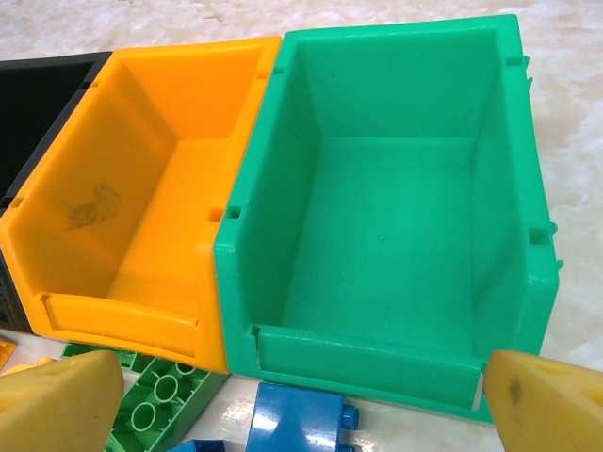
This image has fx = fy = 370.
If the robot picked up the green plastic bin seen at 386,251, which horizontal direction would it need to carry it to reach the orange-yellow bin seen at 109,226? left
Suppose the fingers open to 20 centimeters. Is the green plastic bin seen at 386,251 narrow enough to slip between them? Yes or no? yes
